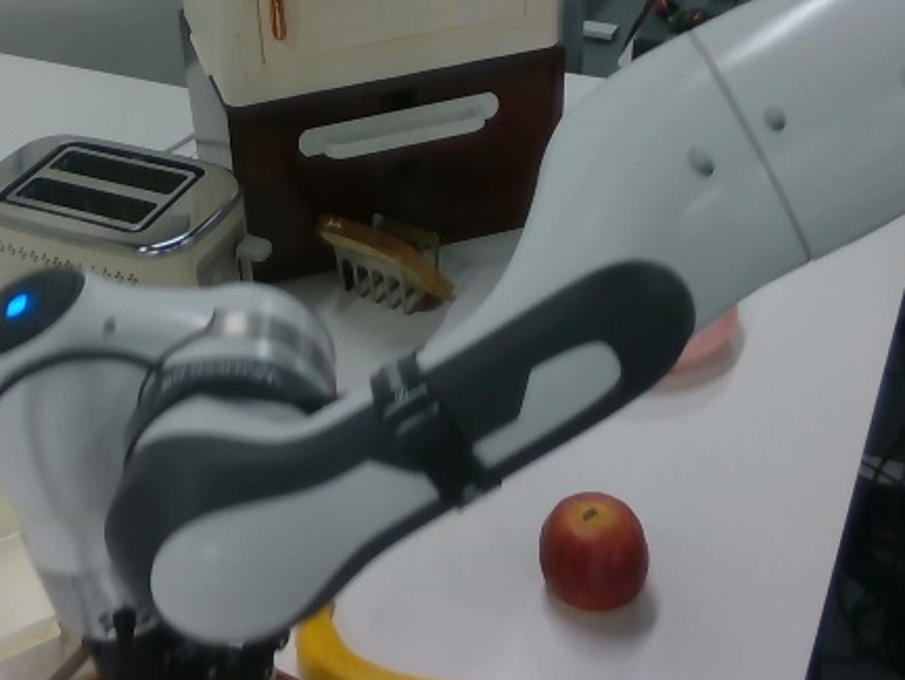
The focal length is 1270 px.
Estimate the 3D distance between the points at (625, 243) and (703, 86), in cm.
7.3
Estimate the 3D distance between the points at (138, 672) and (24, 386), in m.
0.19
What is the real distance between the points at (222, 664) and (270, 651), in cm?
6.1
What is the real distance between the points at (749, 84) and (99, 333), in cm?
29.8
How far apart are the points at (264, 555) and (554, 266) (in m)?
0.16
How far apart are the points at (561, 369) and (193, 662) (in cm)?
29.5
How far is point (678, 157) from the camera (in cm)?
50.3
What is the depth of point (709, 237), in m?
0.50
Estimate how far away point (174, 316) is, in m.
0.59
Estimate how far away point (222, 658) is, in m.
0.73
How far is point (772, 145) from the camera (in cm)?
49.3
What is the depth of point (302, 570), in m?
0.51
